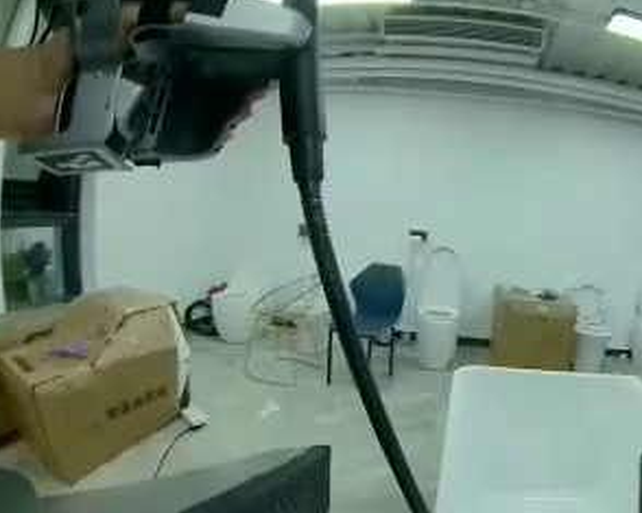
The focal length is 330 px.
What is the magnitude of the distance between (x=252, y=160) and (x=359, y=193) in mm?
1215

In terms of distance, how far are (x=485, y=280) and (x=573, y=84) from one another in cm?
193.3

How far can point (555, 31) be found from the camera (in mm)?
1973

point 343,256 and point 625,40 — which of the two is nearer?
point 625,40

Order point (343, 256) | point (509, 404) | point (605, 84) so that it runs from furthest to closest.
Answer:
1. point (343, 256)
2. point (605, 84)
3. point (509, 404)

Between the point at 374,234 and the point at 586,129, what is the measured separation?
2309 mm

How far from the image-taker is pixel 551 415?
87.5 centimetres

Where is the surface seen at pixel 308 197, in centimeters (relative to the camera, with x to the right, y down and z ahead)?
(-0.8, -3.6, 21.2)

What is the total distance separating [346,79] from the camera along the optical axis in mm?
3242

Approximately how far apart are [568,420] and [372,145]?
2.921 meters

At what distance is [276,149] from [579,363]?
3.528m

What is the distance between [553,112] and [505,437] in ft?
9.813

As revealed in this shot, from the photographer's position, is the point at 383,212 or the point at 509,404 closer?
the point at 509,404

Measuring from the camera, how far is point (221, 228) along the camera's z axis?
381.6 cm

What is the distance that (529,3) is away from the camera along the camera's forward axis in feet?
5.774

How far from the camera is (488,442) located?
0.955m

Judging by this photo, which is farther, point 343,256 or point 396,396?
point 343,256

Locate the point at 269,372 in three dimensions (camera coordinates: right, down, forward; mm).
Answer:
(-407, 825, 2477)

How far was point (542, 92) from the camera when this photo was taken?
2.465 metres

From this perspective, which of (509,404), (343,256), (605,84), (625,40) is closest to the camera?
(509,404)

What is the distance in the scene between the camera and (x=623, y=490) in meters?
0.555

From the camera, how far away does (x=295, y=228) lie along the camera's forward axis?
3491 millimetres

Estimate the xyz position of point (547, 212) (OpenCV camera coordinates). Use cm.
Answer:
(198.8, -46.9, 252.1)
